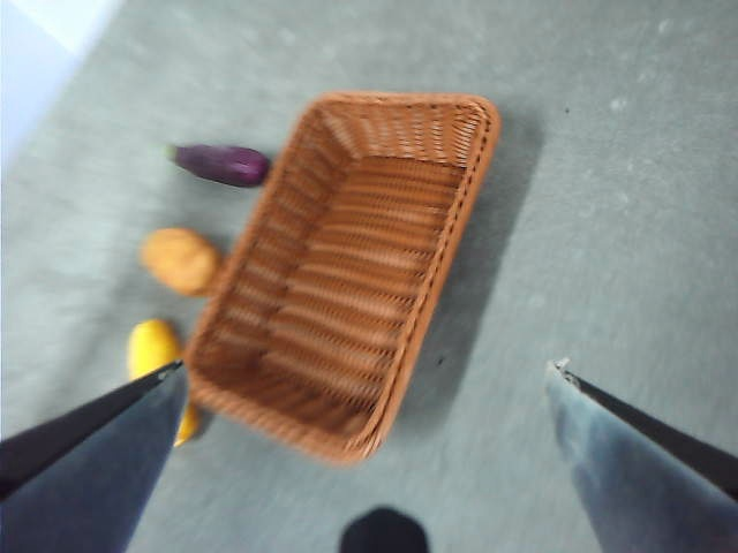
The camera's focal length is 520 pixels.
<question>Going 50 cm along the direction the fingers point: short of the purple eggplant at column 234, row 166 still? Reply YES or NO.</question>
<answer>NO</answer>
<question>how far is the hand from the woven brown basket at column 303, row 348 at the finger tips</question>
<answer>about 32.3 cm</answer>
<question>What lateral correction lines the TCP up with the purple eggplant at column 234, row 166?</question>
<answer>left 14.5 cm</answer>
